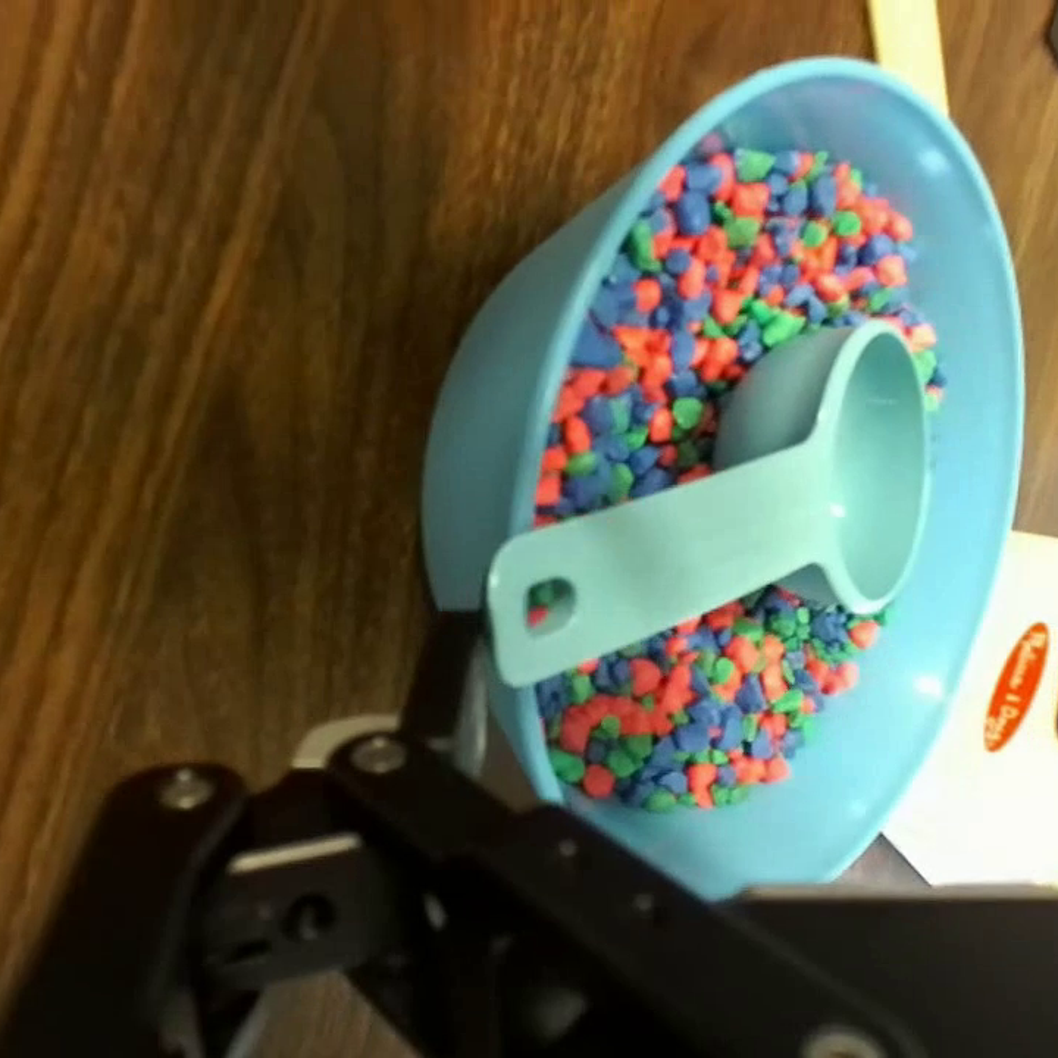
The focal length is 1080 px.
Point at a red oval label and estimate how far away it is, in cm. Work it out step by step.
Position in the image: (1013, 692)
Endpoints: (994, 751), (1037, 623)
Apparent span = sqrt((1037 - 994)**2 + (751 - 623)**2) = 135 px
Physical span ~ 5.3 cm
Depth = focal length * physical span / apparent span = 1080 * 5.3 / 135 = 42.4 cm
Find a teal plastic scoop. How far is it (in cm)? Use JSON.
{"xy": [804, 516], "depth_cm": 20.9}
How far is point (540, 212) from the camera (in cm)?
23.7
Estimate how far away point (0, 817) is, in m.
0.177
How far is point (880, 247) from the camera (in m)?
0.246
